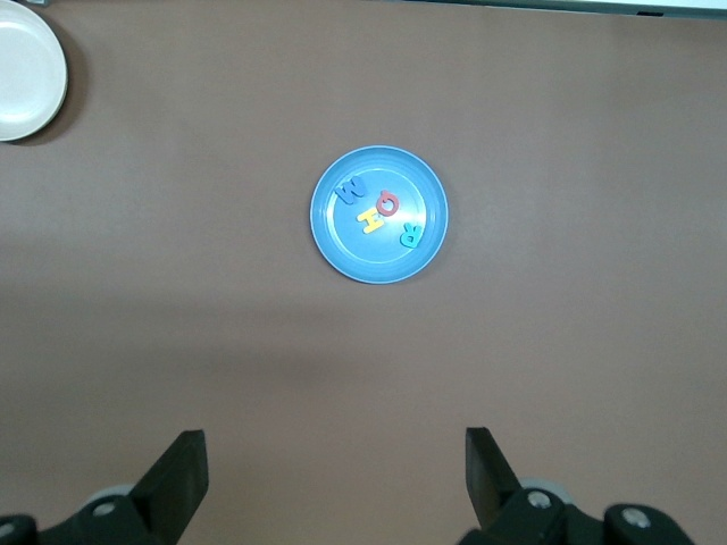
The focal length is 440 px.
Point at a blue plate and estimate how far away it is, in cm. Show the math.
Location: (375, 258)
Opposite edges: (309, 215), (449, 215)
Span in pixels = 449 - 309 = 140 px
Physical span ≈ 20.2 cm
Distance = focal length × physical span / span in pixels = 440 × 20.2 / 140 = 63.5 cm
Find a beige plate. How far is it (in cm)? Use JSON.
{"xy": [23, 78], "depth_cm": 65.0}
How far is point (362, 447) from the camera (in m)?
0.674
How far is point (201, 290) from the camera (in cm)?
66.6
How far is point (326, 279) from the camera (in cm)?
66.2
